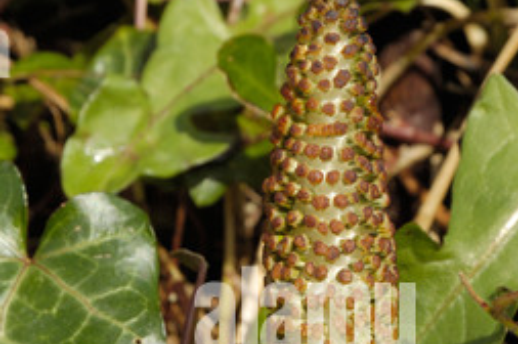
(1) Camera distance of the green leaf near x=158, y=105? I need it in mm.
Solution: Around 267 mm.
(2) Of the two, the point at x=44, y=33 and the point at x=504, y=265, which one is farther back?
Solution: The point at x=44, y=33 is further away.
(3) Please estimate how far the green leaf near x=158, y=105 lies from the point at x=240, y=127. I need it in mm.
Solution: Best guess: 14 mm.
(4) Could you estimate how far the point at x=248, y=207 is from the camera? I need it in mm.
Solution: The depth is 279 mm.
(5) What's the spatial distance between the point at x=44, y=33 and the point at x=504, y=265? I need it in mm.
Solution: 118 mm or so.
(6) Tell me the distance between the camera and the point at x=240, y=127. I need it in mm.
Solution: It's roughly 264 mm from the lens.
